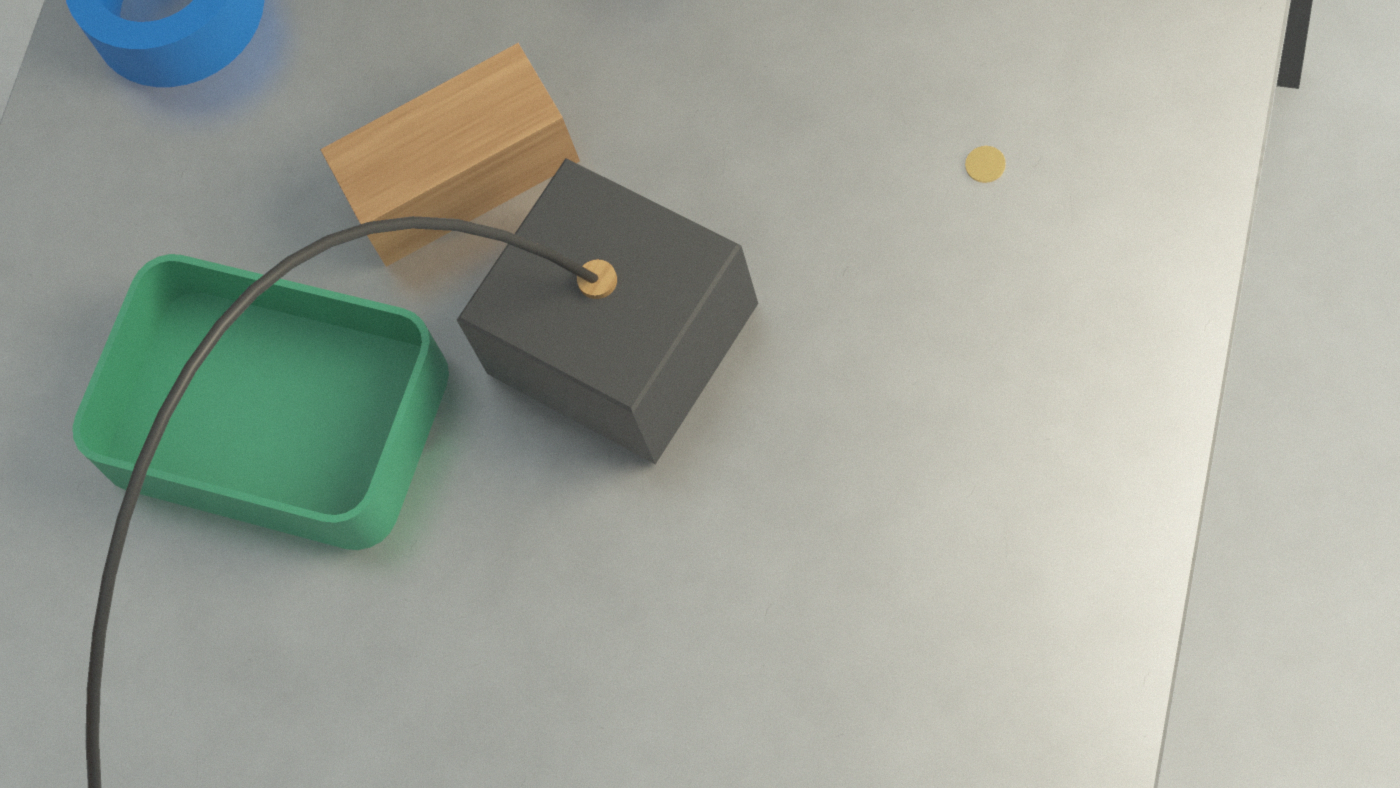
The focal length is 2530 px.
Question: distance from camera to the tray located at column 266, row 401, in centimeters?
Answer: about 149 cm

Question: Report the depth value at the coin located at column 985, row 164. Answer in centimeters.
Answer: about 149 cm

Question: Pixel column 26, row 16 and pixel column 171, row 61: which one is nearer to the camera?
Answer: pixel column 171, row 61

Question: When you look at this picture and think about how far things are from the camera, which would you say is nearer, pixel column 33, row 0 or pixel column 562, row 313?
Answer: pixel column 562, row 313

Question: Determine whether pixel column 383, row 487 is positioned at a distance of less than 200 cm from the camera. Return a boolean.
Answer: true

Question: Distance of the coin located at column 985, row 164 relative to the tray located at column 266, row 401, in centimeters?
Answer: about 45 cm

